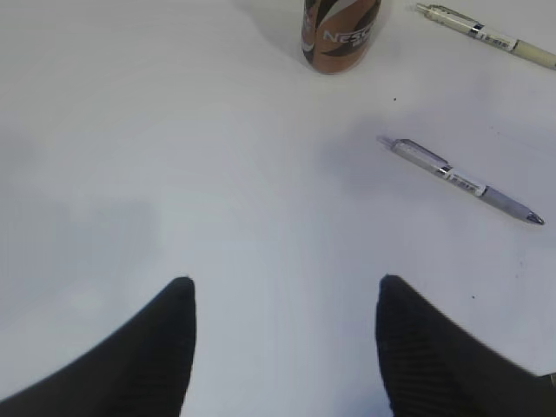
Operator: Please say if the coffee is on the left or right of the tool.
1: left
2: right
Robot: 2
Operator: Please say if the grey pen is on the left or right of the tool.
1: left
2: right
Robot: 2
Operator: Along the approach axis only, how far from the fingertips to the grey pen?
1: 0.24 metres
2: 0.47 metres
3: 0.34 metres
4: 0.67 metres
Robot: 1
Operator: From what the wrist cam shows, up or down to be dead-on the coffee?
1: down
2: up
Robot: 2
